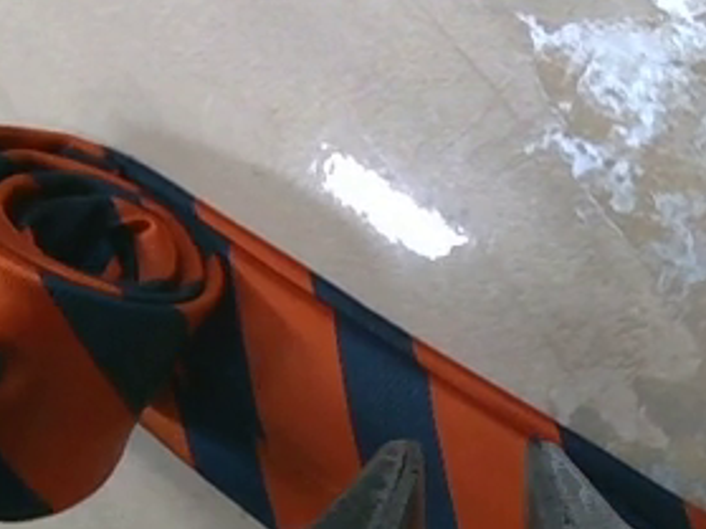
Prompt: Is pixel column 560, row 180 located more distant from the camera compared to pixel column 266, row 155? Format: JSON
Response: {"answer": false}

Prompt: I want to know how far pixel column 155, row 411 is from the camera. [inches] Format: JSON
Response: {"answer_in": 9.7}

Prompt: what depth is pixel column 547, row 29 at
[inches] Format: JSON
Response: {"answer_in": 7.6}

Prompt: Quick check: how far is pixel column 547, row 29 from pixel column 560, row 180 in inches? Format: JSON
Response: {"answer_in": 1.1}

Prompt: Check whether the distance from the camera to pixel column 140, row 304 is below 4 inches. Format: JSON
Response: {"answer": false}

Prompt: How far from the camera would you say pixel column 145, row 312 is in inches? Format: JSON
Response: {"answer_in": 7.5}

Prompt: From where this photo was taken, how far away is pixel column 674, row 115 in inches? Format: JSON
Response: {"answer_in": 7.2}

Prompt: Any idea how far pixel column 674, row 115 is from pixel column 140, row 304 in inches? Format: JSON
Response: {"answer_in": 4.2}

